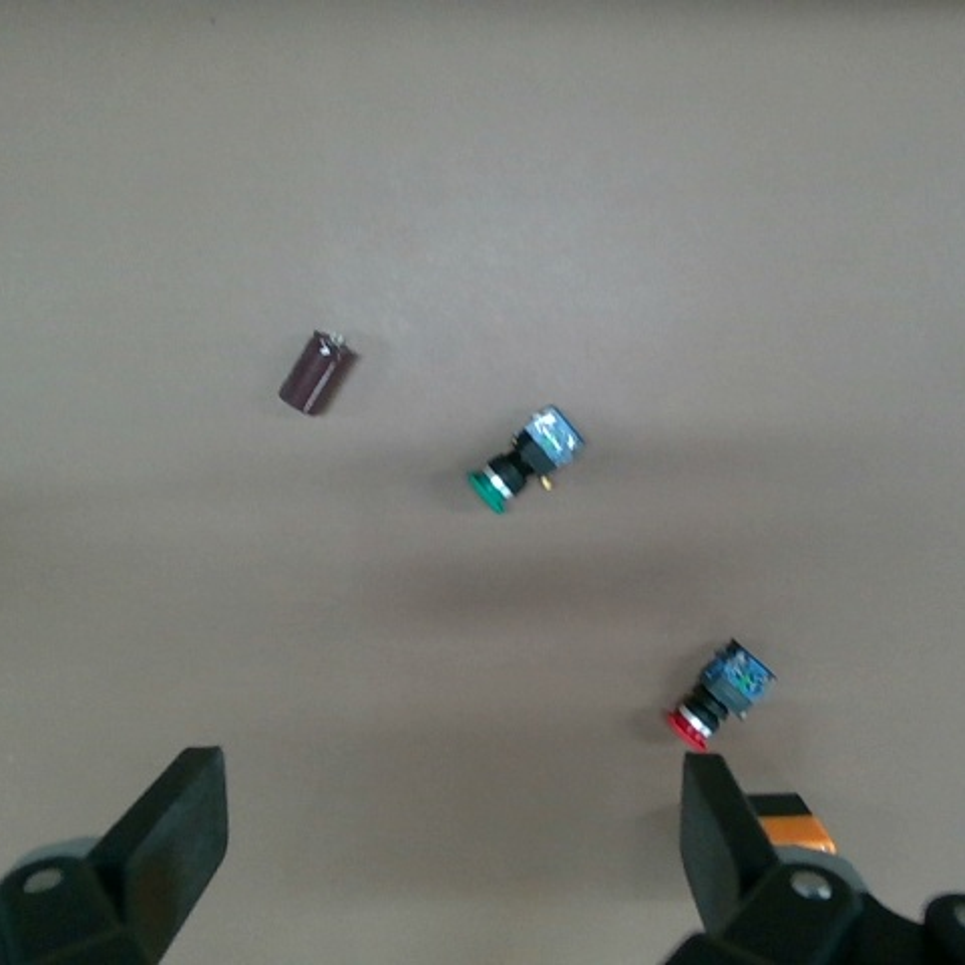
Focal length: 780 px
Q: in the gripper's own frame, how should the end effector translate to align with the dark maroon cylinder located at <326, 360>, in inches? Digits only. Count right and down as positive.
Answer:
[-4.2, -4.0]
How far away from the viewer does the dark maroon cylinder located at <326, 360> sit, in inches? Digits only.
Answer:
20.2
